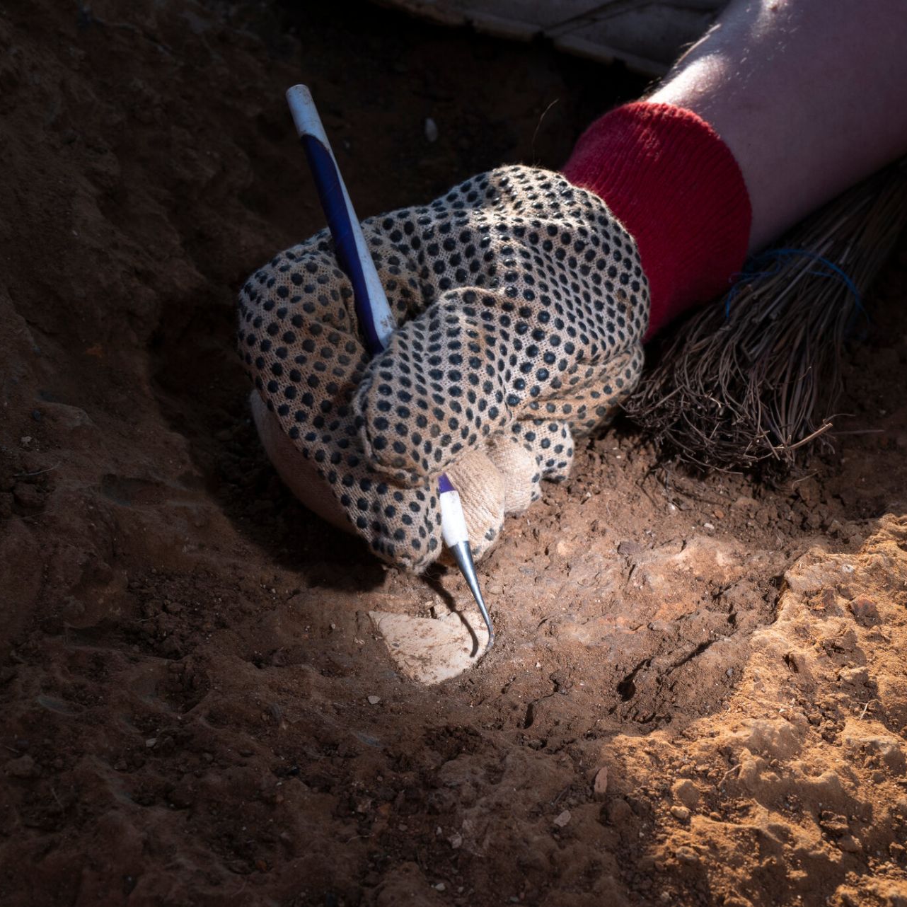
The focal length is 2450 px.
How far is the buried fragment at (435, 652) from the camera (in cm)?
66.8
